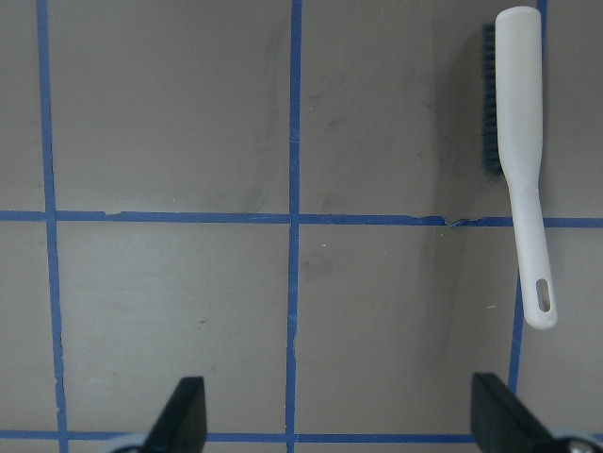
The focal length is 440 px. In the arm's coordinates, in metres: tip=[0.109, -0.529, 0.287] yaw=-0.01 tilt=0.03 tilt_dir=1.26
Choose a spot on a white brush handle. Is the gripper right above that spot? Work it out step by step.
White brush handle: at (518, 41)
Going straight down, the gripper lands at: (314, 264)
Error right in the image ≈ 0.175 m
Error up in the image ≈ 0.200 m
Image right, in the arm's axes = (cos(yaw), sin(yaw)) = (cos(-0.01), sin(-0.01)) = (1.000, -0.010)
Image up, in the arm's axes = (-sin(yaw), cos(yaw)) = (0.010, 1.000)
Move = error right · image right + error up · image up = 0.175 · (1.000, -0.010) + 0.200 · (0.010, 1.000) = (0.177, 0.198) m
New position = tip + move = (0.109, -0.529) + (0.177, 0.198) = (0.286, -0.331) m
Length of the move = √(0.177² + 0.198²) = 0.266 m
Lined up (within 0.02 m)? 0.266 ≥ 0.02, so no
